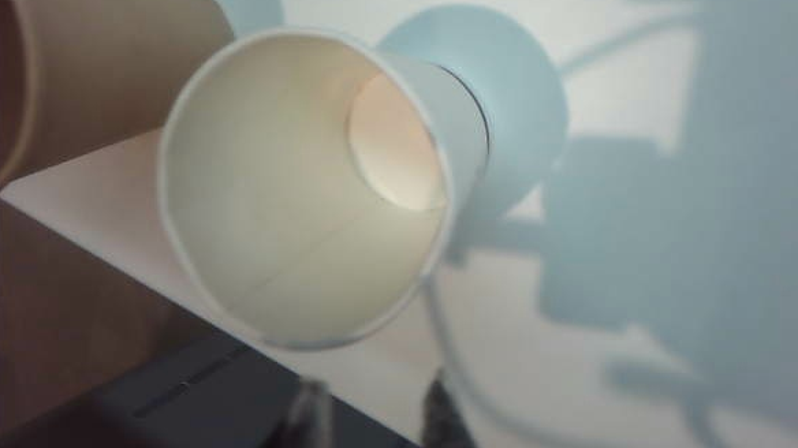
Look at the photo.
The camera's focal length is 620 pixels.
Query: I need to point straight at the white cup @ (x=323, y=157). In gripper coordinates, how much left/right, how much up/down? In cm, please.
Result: Move the gripper 3.4 cm left and 3.6 cm down.
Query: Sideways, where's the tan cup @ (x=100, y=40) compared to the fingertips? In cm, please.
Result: Best guess: 8.7 cm left.
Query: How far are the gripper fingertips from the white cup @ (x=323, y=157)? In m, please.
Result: Something like 0.129 m.
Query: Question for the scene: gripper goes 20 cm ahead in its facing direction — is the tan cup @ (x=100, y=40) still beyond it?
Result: nope
